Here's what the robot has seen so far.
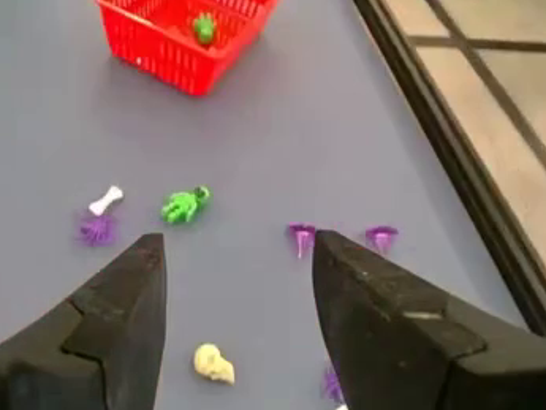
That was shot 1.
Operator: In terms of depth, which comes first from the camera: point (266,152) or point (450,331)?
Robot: Point (450,331).
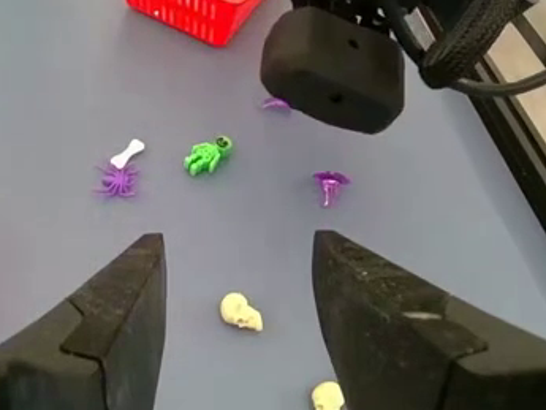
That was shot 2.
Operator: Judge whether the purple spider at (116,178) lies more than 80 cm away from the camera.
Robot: No.
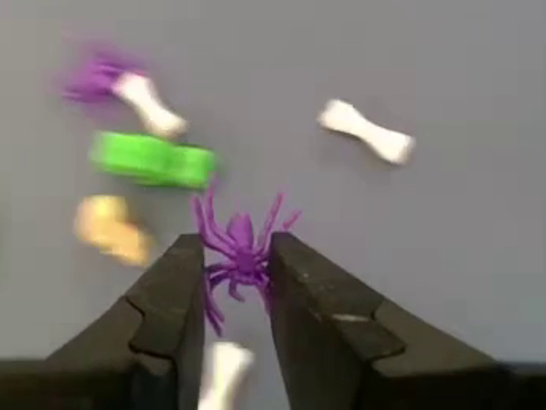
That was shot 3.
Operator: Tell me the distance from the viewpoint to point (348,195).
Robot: 16.0 cm.
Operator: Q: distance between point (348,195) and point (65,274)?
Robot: 9.2 cm.
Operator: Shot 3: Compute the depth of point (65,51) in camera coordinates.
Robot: 17.5 cm.
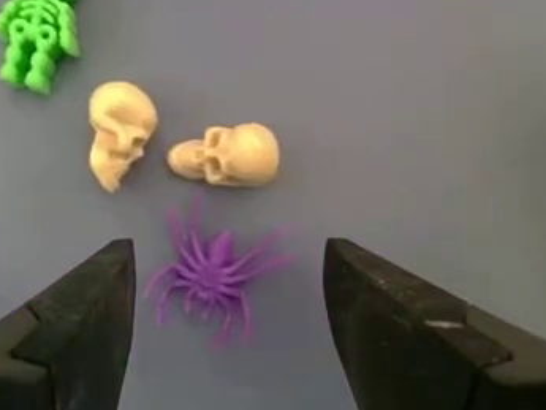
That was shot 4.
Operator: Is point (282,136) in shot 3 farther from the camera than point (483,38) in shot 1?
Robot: No.
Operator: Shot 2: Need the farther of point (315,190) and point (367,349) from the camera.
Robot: Point (315,190).
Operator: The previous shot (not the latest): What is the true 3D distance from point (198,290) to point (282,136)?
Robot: 9.4 cm.
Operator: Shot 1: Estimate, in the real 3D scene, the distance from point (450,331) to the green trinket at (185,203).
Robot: 27.9 cm.
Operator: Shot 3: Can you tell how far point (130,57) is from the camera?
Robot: 17.3 cm.
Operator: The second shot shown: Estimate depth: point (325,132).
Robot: 38.0 cm.
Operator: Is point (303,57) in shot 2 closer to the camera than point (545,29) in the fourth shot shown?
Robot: No.
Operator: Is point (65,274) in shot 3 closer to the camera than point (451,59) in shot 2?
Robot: Yes.
